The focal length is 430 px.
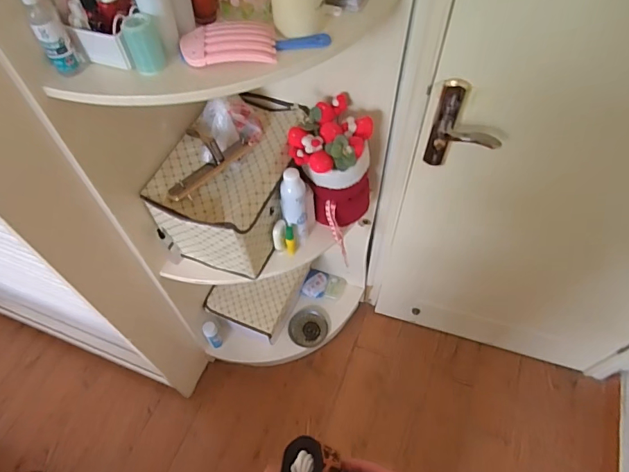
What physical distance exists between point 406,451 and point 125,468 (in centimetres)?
97.6

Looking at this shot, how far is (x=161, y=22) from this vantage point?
24.70 inches

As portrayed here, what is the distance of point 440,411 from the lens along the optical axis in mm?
1574

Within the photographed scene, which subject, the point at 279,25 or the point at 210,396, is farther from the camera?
the point at 210,396

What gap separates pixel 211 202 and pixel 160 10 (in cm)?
41.3

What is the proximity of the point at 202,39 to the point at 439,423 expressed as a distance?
1464mm

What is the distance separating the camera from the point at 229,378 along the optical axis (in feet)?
5.306

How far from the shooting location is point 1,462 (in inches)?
56.44

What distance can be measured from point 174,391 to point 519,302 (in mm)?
1296

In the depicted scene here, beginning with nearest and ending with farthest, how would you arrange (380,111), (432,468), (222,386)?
(380,111) < (432,468) < (222,386)

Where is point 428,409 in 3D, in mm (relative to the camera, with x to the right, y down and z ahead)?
(420, 648, 1578)

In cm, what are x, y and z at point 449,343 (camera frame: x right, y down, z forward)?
(53.2, 42.7, 169.7)

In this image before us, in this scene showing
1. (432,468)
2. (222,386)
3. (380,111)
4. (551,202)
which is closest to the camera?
(380,111)

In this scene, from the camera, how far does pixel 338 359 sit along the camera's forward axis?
164.2cm

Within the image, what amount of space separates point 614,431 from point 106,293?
187.5 centimetres

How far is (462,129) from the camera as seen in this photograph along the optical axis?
953 mm

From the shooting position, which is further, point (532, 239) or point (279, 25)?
point (532, 239)

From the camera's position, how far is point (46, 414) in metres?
1.552

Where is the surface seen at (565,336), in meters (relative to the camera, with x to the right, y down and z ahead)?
(0.887, 0.361, 1.537)

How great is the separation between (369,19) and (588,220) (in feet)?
3.012

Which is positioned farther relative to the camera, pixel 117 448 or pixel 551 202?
pixel 117 448

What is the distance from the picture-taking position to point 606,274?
1321mm

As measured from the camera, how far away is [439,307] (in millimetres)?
1649
